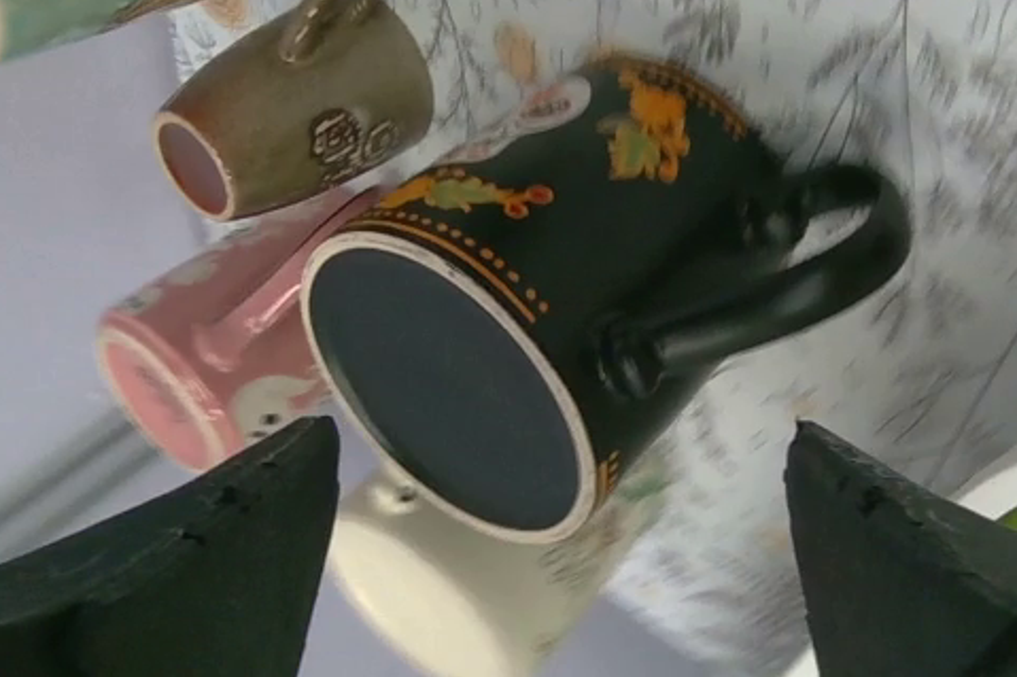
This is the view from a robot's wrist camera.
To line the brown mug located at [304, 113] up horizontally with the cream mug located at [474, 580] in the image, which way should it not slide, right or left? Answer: left
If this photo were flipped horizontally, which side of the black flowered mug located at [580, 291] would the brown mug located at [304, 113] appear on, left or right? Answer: right
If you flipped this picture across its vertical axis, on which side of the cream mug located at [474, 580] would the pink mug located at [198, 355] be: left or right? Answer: right
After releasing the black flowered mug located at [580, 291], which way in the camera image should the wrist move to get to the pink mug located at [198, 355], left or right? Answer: left
